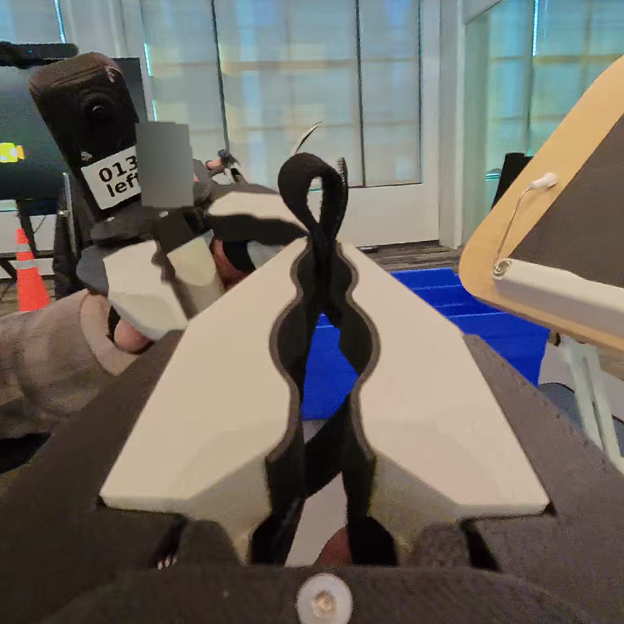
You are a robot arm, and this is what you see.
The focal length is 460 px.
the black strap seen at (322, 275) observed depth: 0.131 metres
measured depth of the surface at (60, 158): 3.393 metres
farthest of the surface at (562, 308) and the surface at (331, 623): The surface at (562, 308)
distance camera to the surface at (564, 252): 0.249 metres
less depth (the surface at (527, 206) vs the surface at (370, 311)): The surface at (370, 311)
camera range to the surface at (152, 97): 4.670 metres
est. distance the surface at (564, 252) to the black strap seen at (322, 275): 0.182 metres
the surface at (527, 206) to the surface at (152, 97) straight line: 5.185 metres
